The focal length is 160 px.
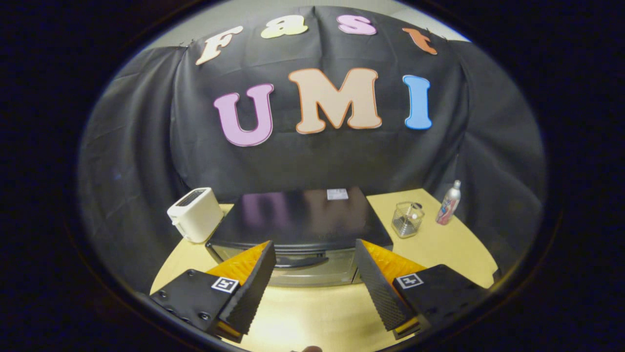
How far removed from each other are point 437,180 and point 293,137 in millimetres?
814

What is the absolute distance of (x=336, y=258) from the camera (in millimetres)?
229

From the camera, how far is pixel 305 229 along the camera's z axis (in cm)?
26.5

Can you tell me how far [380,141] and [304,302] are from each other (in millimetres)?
707

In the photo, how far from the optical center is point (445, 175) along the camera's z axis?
0.708 meters

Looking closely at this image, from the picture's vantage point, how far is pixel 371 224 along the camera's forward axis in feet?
0.859

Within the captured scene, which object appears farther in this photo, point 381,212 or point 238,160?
point 238,160

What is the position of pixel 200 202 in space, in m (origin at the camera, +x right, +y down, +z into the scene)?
(-0.415, 0.083, 0.461)

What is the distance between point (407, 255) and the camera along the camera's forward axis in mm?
360

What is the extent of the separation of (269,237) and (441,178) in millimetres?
934

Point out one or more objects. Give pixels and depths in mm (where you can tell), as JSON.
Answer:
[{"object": "white pop-up toaster", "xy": [195, 214], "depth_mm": 425}, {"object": "dark handle", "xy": [300, 262], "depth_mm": 222}, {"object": "light wooden table", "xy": [454, 254]}, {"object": "clear glass jar", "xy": [407, 219]}, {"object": "black toaster oven", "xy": [302, 217], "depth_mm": 295}, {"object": "slim bottle", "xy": [449, 203], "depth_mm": 406}]

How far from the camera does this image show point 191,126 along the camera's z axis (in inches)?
23.66

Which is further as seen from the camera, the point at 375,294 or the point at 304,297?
the point at 304,297

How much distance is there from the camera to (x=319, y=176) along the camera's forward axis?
0.725 meters

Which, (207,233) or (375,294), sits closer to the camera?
(375,294)

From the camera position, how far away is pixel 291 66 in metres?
0.488

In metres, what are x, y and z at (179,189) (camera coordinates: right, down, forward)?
(-0.862, 0.055, 0.734)

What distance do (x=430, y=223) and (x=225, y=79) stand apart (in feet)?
3.677
